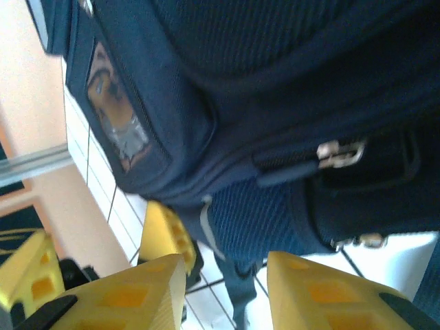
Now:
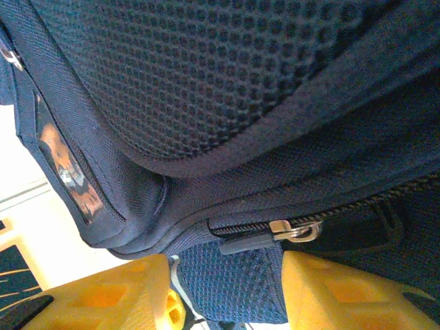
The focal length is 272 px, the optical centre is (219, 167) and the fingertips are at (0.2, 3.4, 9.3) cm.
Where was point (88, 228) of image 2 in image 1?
[125, 176]
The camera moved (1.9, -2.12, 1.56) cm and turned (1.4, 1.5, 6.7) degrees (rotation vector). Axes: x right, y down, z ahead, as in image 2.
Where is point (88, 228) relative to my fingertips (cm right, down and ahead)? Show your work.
In image 1: (125, 176)
Lens distortion: small
Without the rotation = (125, 176) rotated by (-1.4, -1.5, -6.7) degrees = (119, 194)
Shift in y = 194 − 228 = -34 px
Pixels from centre = 194 − 167 = 27 px
Depth = (focal length × move down − pixels from centre × move ahead) / shift = (272 × (-2.12) − 27 × 1.56) / (-34) = (-576.64 − 42.12) / (-34) = -618.76 / (-34) = 18.2 cm
Right of the camera = (x − centre x) × depth / focal length = (88 − 219) × 18.2 / 272 = -8.8 cm
Down from the camera = (y − centre y) × depth / focal length = (228 − 167) × 18.2 / 272 = 4.1 cm
From the fingertips = (right, down, depth) − fingertips = (-8.8, 4.1, 18.2) − (0.2, 3.4, 9.3) = (-9.0, 0.7, 8.9) cm
If I closed now, would that point be between the fingertips? no
